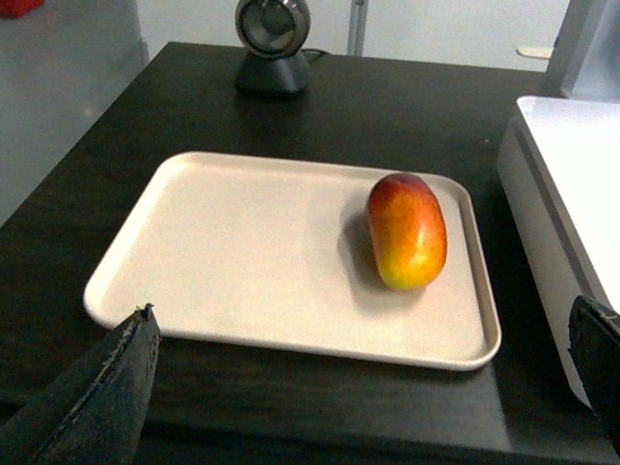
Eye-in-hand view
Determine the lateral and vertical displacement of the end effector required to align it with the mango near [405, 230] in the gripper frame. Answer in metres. 0.060 m right, then 0.145 m down.
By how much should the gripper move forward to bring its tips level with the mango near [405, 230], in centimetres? 24.1 cm.
